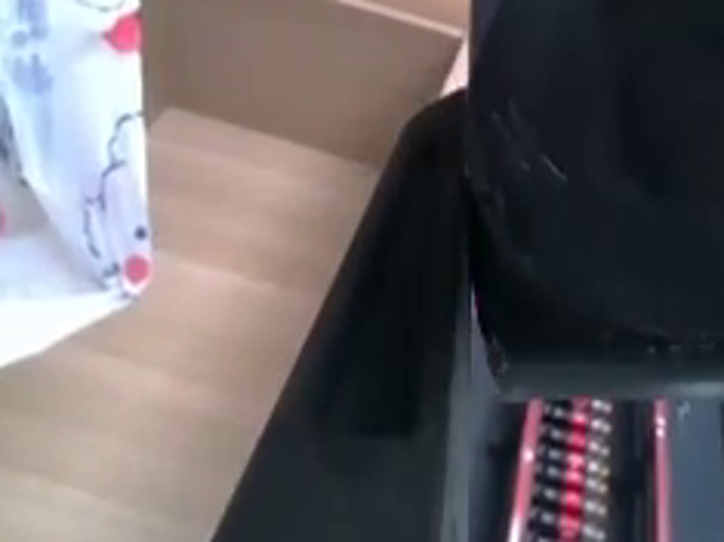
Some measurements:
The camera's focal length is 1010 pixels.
Depth comparison of the spot at pixel [251, 420] and the spot at pixel [121, 29]: the farther is the spot at pixel [251, 420].
In the real scene, the spot at pixel [121, 29] and the spot at pixel [278, 143] are separated by 384 millimetres, point to point.
Of the spot at pixel [278, 143] and the spot at pixel [47, 287], the one nearer the lens is the spot at pixel [47, 287].
Between the spot at pixel [254, 161] and the spot at pixel [23, 500], the one closer to the camera is the spot at pixel [23, 500].
